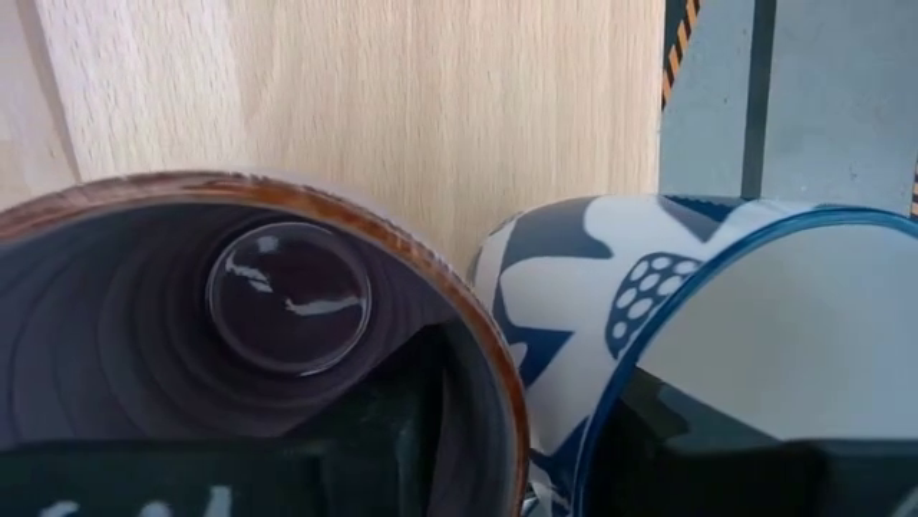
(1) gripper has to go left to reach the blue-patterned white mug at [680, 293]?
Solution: No
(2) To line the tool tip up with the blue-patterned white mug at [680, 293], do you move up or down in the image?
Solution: up
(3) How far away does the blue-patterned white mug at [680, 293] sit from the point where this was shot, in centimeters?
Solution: 7.2
